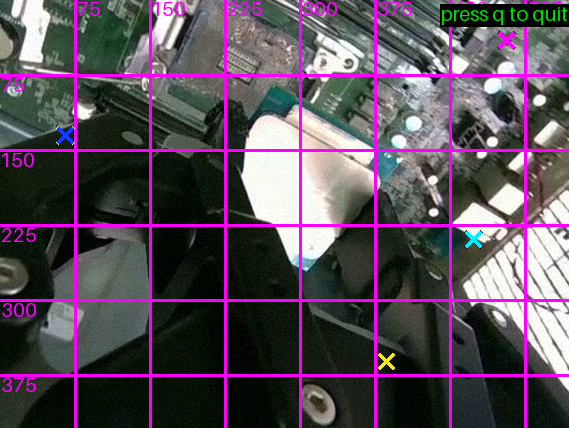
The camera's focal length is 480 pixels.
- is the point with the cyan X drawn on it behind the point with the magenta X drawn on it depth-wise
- Yes
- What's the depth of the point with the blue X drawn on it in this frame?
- 3.6 inches
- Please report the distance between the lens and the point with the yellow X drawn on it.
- 3.4 inches
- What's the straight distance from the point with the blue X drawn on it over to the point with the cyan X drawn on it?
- 9.5 inches
